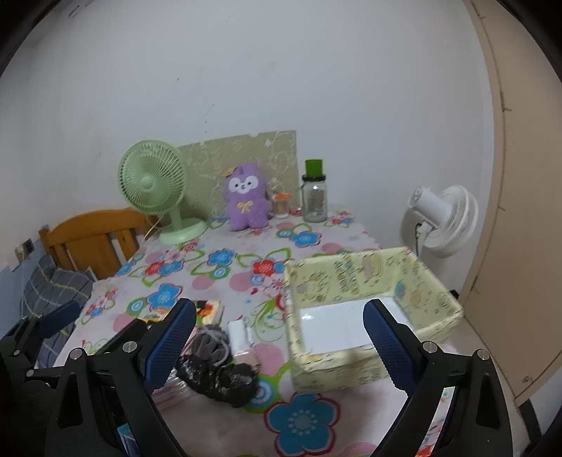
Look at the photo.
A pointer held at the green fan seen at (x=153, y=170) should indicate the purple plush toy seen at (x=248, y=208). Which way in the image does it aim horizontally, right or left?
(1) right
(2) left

(1) right

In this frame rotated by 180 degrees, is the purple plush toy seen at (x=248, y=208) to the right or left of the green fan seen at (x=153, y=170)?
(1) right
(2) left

(2) left

